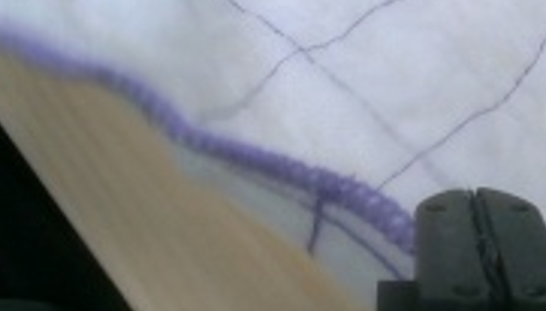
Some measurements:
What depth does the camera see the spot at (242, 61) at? 19.2 cm
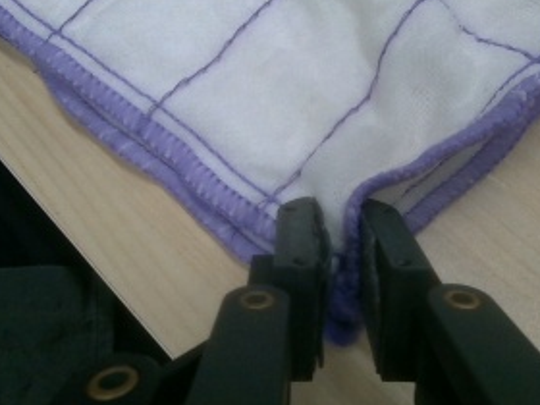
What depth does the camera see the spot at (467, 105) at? 9.6 cm
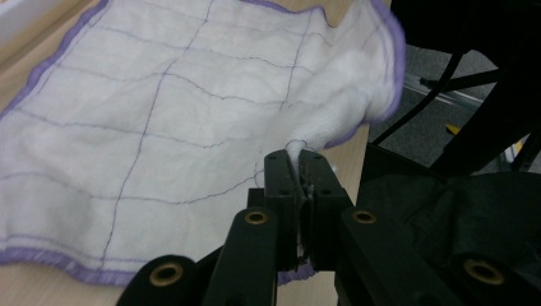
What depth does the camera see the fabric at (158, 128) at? 18.2 cm
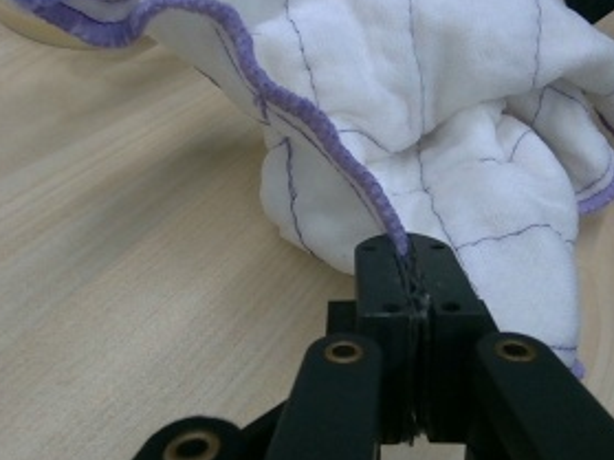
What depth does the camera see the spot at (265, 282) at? 14.6 cm
